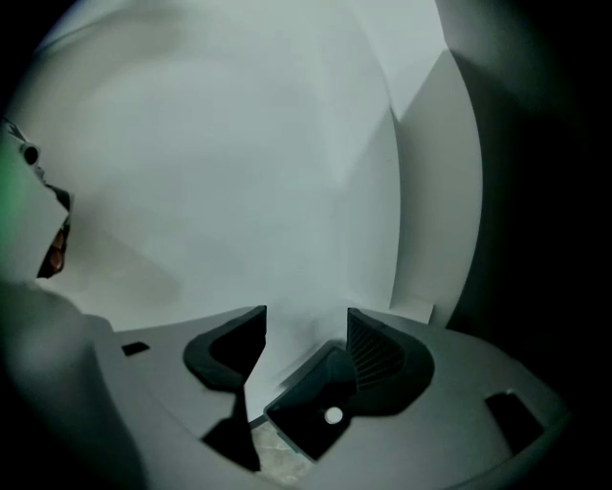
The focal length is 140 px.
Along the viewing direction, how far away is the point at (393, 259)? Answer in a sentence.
The depth is 299 millimeters.
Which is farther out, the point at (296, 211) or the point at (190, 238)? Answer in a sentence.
That would be the point at (296, 211).
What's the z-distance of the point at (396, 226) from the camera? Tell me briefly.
About 277 millimeters.
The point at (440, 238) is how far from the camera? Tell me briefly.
264 millimeters, roughly.
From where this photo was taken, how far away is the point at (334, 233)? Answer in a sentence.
It's roughly 382 millimeters from the lens.
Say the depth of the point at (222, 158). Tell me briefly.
184 millimeters, roughly.
